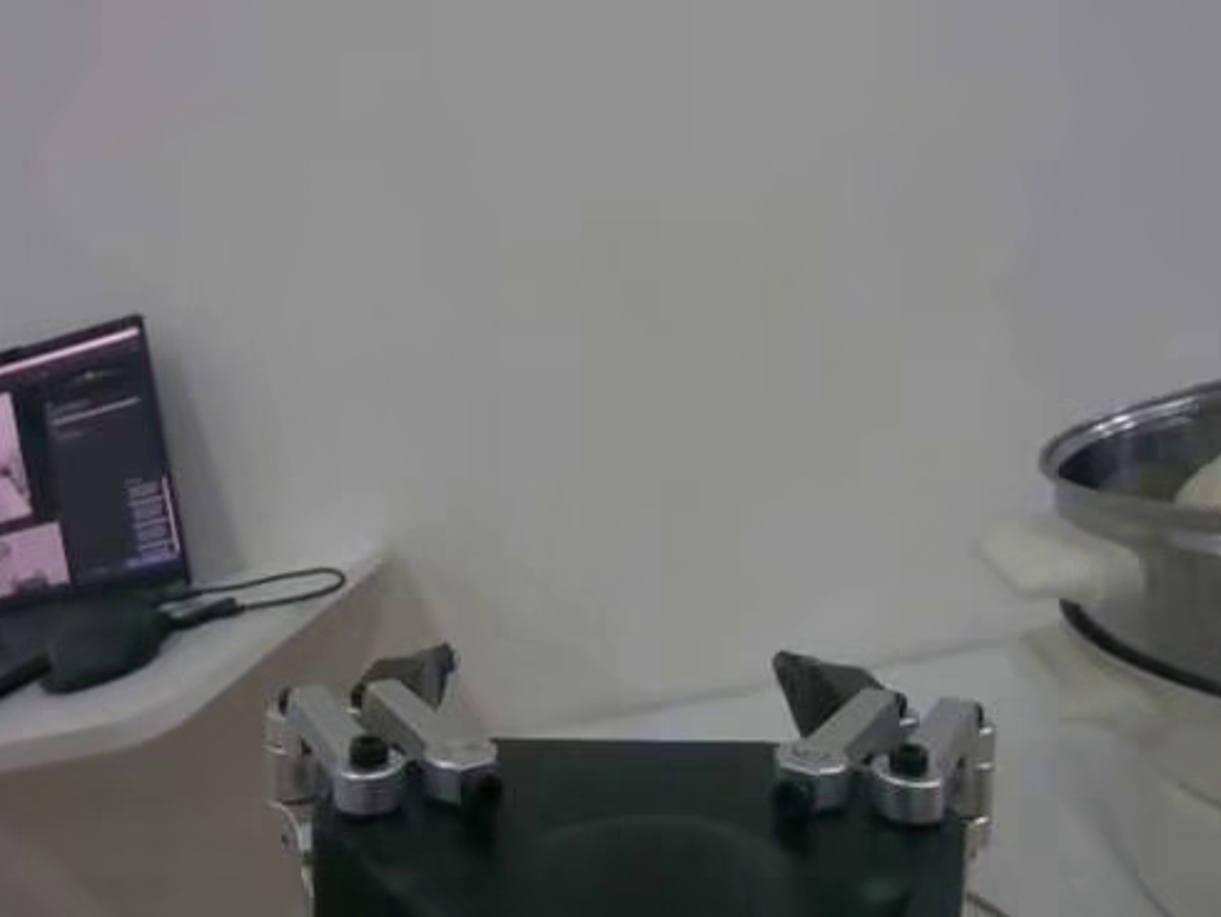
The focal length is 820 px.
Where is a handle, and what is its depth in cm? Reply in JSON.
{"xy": [1060, 561], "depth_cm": 34.9}
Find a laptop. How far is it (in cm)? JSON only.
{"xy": [1, 457], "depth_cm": 77.4}
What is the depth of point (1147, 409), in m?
0.45
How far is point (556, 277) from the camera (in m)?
0.71
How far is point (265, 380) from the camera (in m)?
0.76
